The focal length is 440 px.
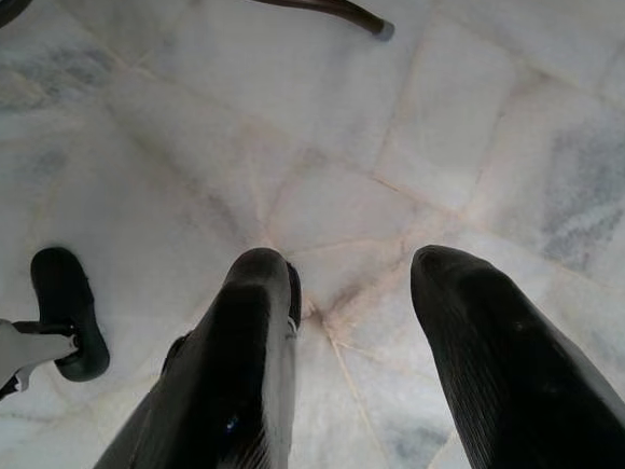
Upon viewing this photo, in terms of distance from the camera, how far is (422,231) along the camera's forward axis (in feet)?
2.051

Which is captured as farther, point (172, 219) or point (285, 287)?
point (172, 219)

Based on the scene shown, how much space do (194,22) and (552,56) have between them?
1.711 ft

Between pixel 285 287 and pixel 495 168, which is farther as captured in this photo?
pixel 495 168

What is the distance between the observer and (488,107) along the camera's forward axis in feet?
2.065

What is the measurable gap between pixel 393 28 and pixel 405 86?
0.086 m

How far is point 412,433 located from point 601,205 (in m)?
0.431

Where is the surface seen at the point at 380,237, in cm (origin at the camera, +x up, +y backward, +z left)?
(-0.4, -62.3, -9.8)

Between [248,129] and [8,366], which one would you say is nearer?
[8,366]

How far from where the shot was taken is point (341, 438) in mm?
619

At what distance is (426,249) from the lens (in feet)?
0.328

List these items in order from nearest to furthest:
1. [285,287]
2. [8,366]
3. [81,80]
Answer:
[285,287] < [8,366] < [81,80]

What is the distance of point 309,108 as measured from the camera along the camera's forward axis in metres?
0.621

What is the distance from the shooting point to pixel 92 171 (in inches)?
24.08

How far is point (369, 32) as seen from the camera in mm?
623

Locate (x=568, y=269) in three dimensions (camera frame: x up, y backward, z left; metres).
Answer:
(-0.050, -0.633, -0.372)

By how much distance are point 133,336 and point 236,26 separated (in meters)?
0.468

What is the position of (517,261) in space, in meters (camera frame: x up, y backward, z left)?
(-0.039, -0.630, -0.297)

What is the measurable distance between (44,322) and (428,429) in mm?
548

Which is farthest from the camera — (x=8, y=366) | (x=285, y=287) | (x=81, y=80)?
(x=81, y=80)

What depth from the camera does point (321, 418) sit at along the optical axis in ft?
2.028

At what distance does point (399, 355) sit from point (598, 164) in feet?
1.321

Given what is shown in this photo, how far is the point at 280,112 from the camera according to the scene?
0.620 metres
